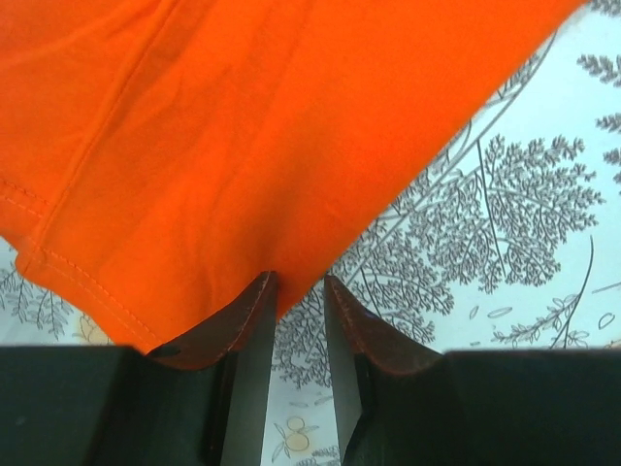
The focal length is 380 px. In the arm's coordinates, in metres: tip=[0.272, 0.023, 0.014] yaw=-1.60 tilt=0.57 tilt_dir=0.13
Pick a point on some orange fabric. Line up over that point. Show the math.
Orange fabric: pixel (195, 146)
Where the gripper would land: (299, 282)
Error right in the image: about -0.038 m
Error up in the image: about 0.051 m
Image right, in the arm's axes = (cos(yaw), sin(yaw)) = (cos(-1.60), sin(-1.60)) = (-0.029, -1.000)
Image up, in the arm's axes = (-sin(yaw), cos(yaw)) = (1.000, -0.029)
Move = error right * image right + error up * image up = -0.038 * (-0.029, -1.000) + 0.051 * (1.000, -0.029) = (0.052, 0.037) m
New position = tip + move = (0.272, 0.023) + (0.052, 0.037) = (0.324, 0.060) m
Length of the move = sqrt(0.052^2 + 0.037^2) = 0.064 m
Lined up to begin with (within 0.02 m)? 0.064 >= 0.02, so no
